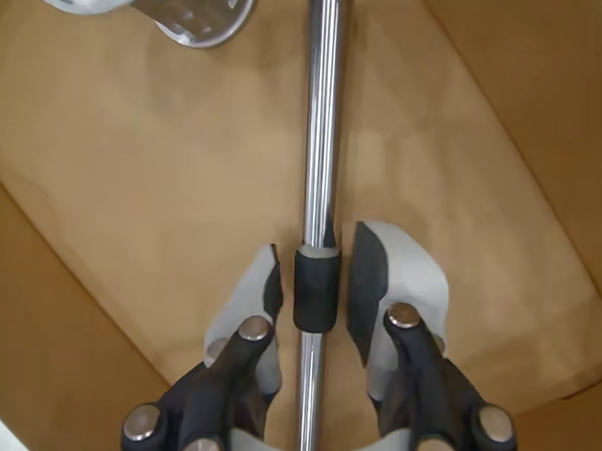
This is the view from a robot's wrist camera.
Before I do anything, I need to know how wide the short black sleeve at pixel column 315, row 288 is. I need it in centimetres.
1.8 centimetres wide.
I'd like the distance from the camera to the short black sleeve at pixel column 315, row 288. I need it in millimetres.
Somewhere near 123 millimetres.
